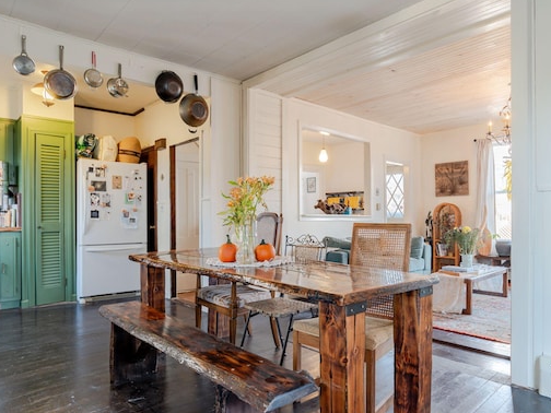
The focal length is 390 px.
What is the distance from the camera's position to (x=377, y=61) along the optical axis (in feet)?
11.8

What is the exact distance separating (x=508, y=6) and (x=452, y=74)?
1.67 m

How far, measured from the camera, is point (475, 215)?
264 inches

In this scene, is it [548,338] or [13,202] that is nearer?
[548,338]

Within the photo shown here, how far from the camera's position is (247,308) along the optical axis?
9.03 ft

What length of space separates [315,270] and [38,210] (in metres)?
3.94

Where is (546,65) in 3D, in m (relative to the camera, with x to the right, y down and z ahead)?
(1.62, -0.85, 2.29)

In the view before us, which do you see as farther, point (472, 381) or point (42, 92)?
point (42, 92)

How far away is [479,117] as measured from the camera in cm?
619

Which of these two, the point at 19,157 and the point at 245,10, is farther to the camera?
the point at 19,157

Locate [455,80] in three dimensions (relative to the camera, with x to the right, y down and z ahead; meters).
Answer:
(2.10, -1.47, 4.48)

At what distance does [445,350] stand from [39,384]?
9.40 ft

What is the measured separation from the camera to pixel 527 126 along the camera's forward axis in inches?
92.1

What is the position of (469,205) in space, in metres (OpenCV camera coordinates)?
(3.50, -0.01, 6.85)

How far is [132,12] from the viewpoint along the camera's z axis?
3.10m

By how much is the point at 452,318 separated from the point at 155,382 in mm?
2919

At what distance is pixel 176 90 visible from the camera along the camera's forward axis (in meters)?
4.04

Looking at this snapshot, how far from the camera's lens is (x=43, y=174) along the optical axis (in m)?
4.63

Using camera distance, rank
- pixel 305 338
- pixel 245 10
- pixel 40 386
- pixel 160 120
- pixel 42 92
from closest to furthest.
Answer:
1. pixel 305 338
2. pixel 40 386
3. pixel 245 10
4. pixel 42 92
5. pixel 160 120

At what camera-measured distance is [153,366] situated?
256cm

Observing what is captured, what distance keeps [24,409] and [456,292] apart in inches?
149

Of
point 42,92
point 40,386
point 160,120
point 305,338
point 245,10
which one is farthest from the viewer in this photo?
point 160,120

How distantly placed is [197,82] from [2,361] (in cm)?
309
